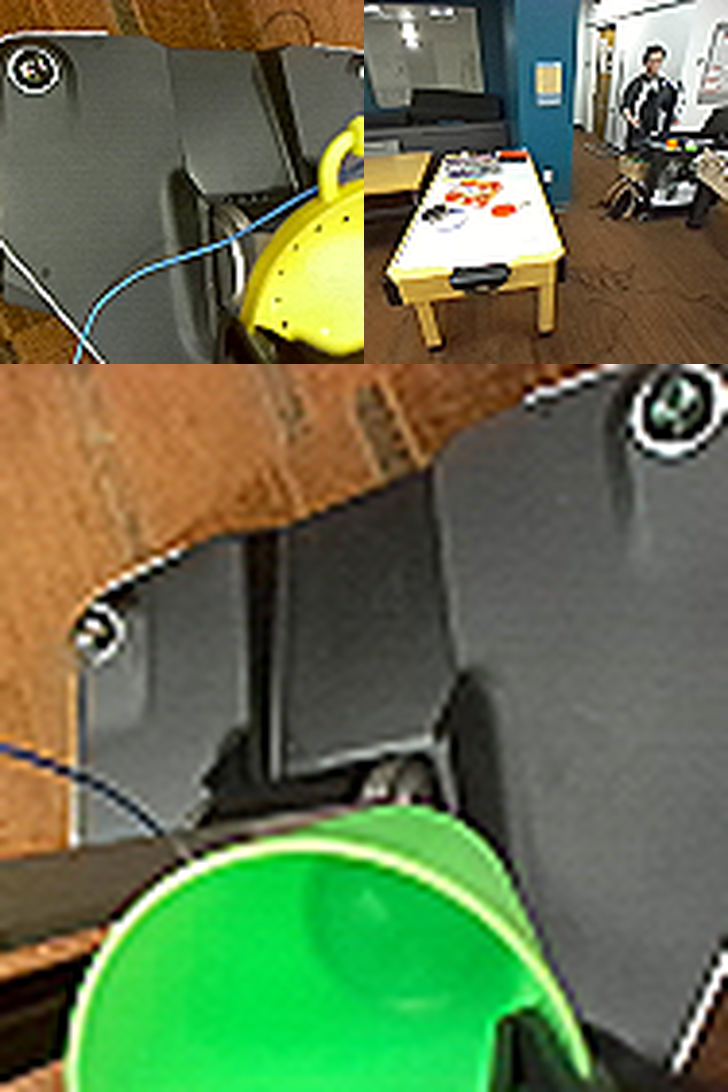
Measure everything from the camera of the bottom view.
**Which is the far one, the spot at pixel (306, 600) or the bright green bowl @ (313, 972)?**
the spot at pixel (306, 600)

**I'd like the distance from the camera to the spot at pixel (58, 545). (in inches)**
about 47.4 inches

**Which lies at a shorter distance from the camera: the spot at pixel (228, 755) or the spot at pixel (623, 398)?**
the spot at pixel (623, 398)

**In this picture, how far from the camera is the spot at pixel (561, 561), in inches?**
about 17.5 inches

